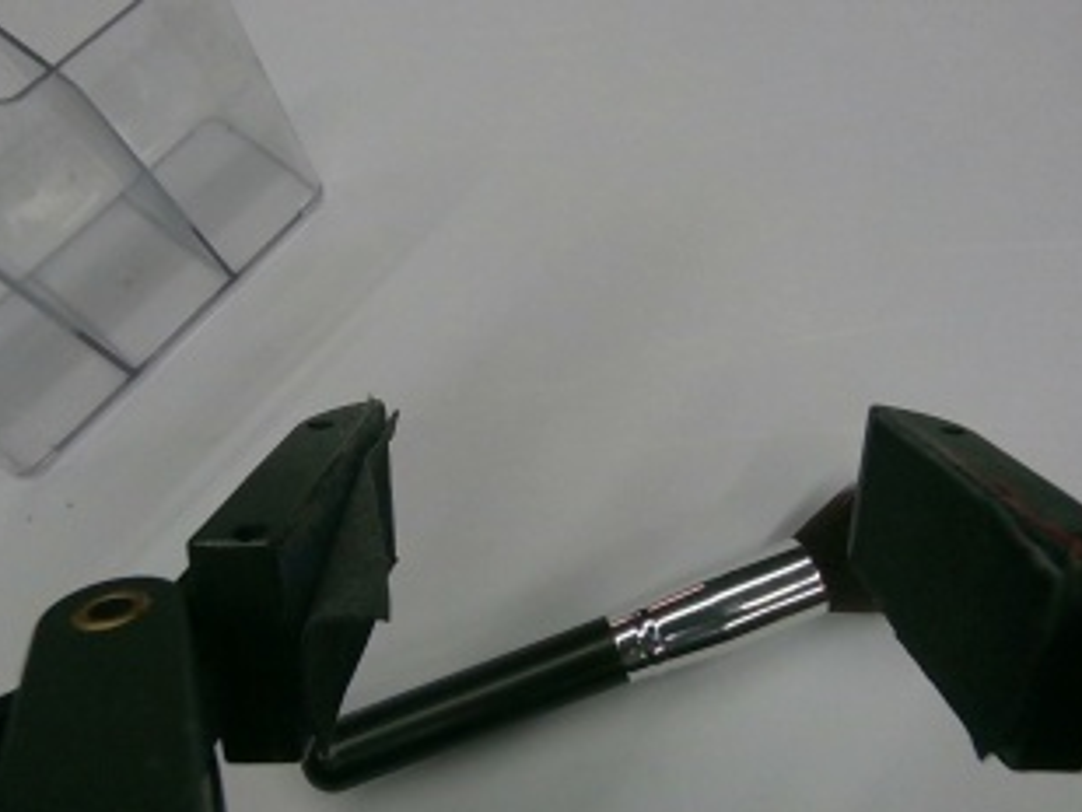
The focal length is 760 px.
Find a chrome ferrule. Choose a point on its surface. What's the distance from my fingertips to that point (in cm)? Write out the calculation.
Where the fingertips would meet: at (615, 471), depth ~ 11.4 cm
Chrome ferrule: at (758, 596), depth ~ 18.0 cm
Forward = object depth - fingertip depth = 18.0 - 11.4 = 6.6 cm
Right of the fingertips ~ 4.0 cm
Down from the fingertips ~ 3.4 cm
Total distance = sqrt(forward**2 + right**2 + down**2) = sqrt(6.6**2 + 4.0**2 + 3.4**2) = 8.4 cm
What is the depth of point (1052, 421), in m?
0.207
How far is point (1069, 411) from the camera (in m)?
0.208
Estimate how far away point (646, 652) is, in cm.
17.8
